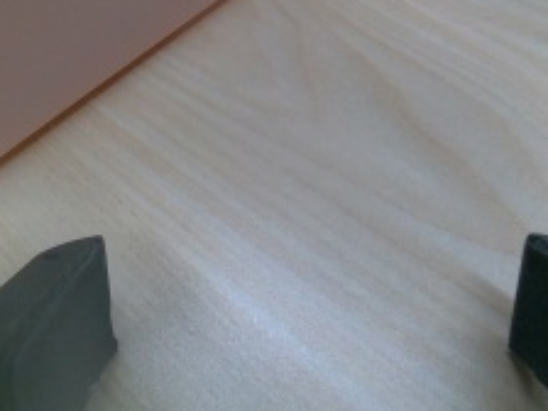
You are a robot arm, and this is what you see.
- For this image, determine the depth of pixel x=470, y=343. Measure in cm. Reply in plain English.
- Pixel x=470, y=343 is at a depth of 10.2 cm.
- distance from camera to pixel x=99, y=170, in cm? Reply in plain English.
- Along the camera's viewing axis, pixel x=99, y=170 is 12.4 cm out.
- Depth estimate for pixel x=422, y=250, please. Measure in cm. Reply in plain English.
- The camera is separated from pixel x=422, y=250 by 11.3 cm.
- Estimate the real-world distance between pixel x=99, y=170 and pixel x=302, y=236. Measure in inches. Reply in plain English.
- Going straight from pixel x=99, y=170 to pixel x=302, y=236 covers 2.0 in.
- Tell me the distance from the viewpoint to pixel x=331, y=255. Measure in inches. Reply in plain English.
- The range from the camera to pixel x=331, y=255 is 4.4 in.
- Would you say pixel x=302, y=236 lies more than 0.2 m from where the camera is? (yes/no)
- No.
